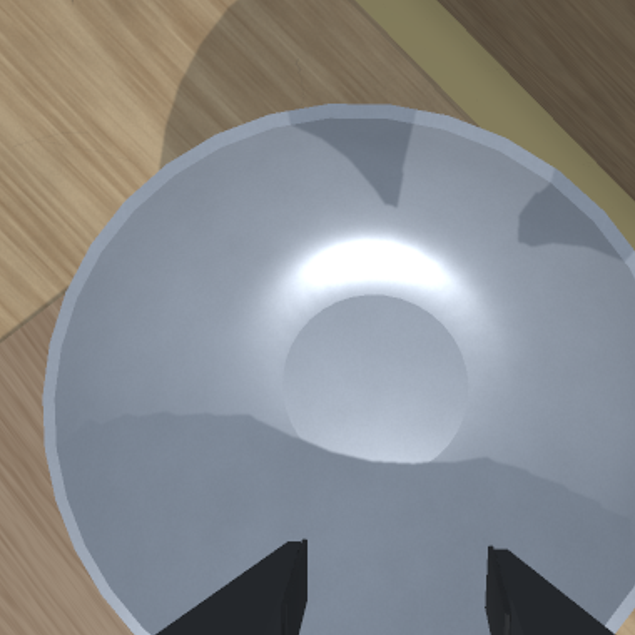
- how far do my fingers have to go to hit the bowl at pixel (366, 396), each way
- 1.1 centimeters to the left; 0.5 centimeters up; 8.2 centimeters forward
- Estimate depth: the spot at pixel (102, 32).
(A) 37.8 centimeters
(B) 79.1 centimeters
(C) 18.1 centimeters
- (C)
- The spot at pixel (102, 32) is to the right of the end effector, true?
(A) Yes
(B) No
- (B)
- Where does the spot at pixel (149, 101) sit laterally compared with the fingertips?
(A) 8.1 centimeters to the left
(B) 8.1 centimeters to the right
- (A)
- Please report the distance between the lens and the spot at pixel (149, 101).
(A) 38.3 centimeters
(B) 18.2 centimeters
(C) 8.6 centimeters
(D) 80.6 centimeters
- (B)
